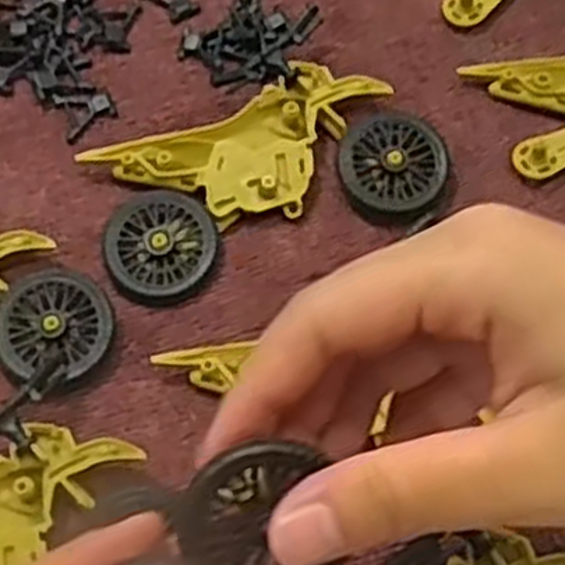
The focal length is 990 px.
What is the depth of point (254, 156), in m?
0.33
